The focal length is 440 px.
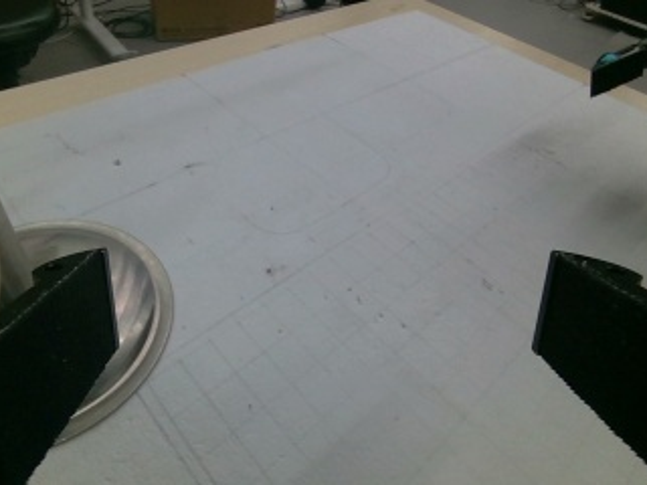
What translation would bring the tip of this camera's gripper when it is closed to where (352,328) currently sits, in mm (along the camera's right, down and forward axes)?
(18, 44, 150)

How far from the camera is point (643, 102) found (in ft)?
1.818

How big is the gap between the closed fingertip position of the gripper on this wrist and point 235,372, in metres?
0.140

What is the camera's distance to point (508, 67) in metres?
0.559

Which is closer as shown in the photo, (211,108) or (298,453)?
(298,453)

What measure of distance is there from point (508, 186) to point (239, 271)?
0.247m

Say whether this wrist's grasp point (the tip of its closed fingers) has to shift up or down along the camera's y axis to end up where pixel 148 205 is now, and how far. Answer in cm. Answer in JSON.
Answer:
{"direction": "up", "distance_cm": 3.4}

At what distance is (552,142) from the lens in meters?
0.452

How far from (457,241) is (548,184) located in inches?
5.09

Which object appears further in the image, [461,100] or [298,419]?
[461,100]

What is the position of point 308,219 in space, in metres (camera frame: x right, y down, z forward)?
(-0.012, -0.017, 0.320)

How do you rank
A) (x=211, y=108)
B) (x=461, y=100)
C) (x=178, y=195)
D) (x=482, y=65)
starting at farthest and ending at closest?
(x=482, y=65)
(x=461, y=100)
(x=211, y=108)
(x=178, y=195)

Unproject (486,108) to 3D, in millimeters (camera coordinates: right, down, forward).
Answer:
(169, -141, 477)

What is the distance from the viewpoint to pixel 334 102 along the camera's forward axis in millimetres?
437

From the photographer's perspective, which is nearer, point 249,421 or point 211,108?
point 249,421

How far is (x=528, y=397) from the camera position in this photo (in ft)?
0.836

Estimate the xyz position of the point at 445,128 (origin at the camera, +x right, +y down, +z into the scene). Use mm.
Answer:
(116, -111, 437)

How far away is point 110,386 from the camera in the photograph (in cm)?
21.0

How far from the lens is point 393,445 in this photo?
222 mm

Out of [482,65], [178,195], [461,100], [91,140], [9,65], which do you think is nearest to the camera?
[178,195]

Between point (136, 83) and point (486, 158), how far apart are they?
0.344 m

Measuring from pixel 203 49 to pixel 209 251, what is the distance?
325 mm

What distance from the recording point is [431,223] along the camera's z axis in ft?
1.114

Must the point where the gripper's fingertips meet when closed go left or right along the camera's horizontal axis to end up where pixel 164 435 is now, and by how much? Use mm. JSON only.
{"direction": "left", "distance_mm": 75}

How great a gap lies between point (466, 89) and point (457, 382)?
35.8cm

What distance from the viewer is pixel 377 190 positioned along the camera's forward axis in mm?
354

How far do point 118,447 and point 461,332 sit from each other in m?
0.201
